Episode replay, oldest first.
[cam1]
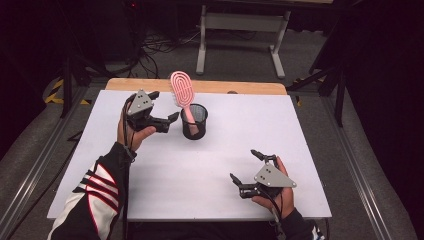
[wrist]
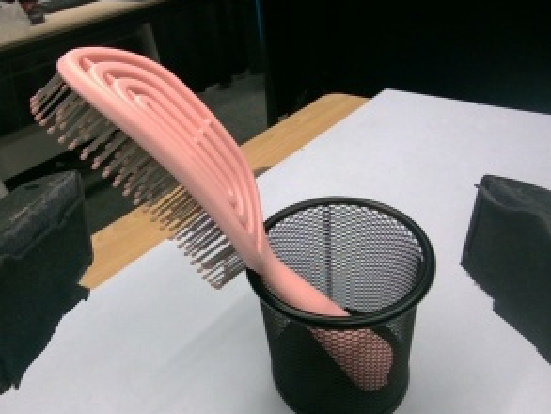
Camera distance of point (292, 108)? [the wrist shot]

62.6 inches

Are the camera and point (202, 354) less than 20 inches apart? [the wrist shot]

yes

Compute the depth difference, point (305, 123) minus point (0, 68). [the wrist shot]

-10.1 inches

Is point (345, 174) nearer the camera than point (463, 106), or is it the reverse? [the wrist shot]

point (345, 174)

